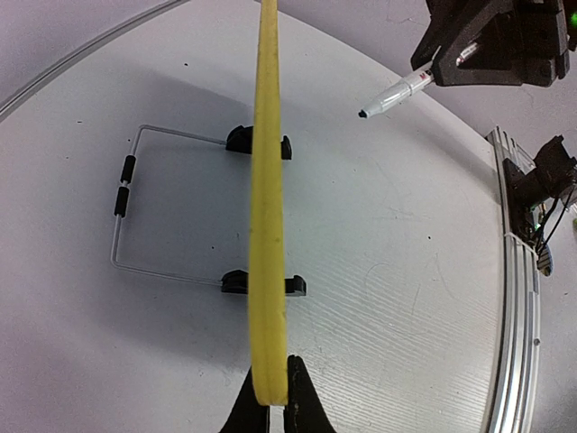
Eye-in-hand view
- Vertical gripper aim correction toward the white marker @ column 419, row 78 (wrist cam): up
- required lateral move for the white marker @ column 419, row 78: right
